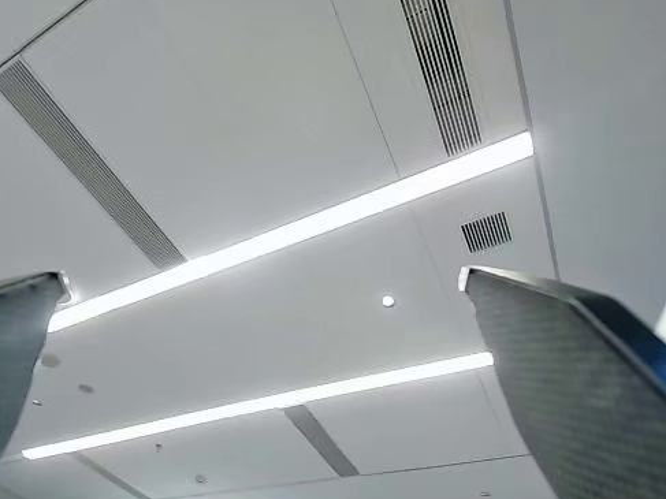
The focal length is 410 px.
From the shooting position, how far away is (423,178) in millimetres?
1151

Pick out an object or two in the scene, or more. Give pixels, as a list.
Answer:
- ceiling (267, 92)

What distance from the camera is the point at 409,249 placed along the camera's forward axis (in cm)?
130.8

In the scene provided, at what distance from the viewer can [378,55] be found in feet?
3.257

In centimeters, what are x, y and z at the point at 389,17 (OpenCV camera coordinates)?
(12.0, -50.7, 95.8)

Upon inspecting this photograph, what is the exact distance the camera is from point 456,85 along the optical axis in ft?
3.365

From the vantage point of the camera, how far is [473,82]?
3.351ft

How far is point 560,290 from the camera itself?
0.074 metres

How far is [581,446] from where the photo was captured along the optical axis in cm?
6.3

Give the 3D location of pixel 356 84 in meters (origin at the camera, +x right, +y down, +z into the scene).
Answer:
(0.053, -0.393, 1.024)

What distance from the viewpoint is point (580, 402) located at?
64 millimetres
